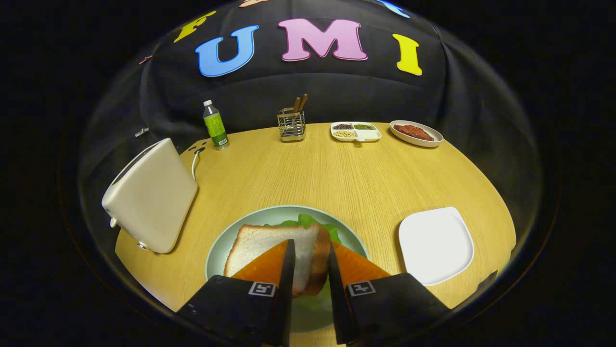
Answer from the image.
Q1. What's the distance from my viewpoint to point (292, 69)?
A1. 468 millimetres

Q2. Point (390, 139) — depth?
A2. 439 millimetres

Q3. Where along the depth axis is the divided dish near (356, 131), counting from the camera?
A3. 452 millimetres

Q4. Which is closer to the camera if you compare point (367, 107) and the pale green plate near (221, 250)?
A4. The pale green plate near (221, 250)

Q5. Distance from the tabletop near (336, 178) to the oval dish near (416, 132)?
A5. 374 millimetres

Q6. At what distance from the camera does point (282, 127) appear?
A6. 453 millimetres

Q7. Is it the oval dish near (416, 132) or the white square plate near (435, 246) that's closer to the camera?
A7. The white square plate

